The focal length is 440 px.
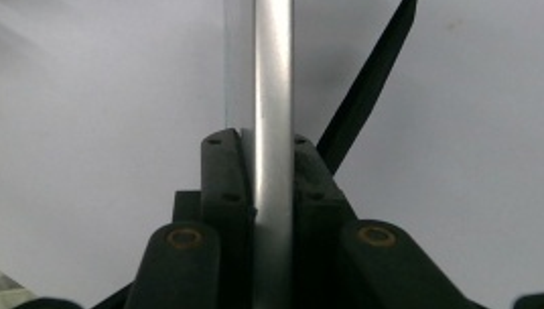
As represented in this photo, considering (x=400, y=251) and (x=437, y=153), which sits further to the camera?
(x=437, y=153)

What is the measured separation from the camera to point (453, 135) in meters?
0.248

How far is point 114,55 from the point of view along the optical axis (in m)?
0.243

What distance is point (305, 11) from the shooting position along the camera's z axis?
0.795 feet

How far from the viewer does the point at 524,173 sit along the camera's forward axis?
25.0 centimetres

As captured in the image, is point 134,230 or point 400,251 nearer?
point 400,251

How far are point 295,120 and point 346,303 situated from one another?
0.178 metres

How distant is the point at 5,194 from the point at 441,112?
0.833 feet

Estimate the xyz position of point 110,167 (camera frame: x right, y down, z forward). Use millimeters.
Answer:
(-94, 8, 247)

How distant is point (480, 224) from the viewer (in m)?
0.252

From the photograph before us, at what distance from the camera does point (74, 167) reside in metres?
0.247

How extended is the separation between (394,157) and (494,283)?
0.277ft

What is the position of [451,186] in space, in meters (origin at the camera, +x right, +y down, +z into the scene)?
(0.094, 0.016, 0.250)

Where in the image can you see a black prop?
(368, 90)

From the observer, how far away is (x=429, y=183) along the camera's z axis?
0.819ft

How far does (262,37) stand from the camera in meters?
0.075

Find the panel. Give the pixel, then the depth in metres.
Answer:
(270, 43), 0.075 metres
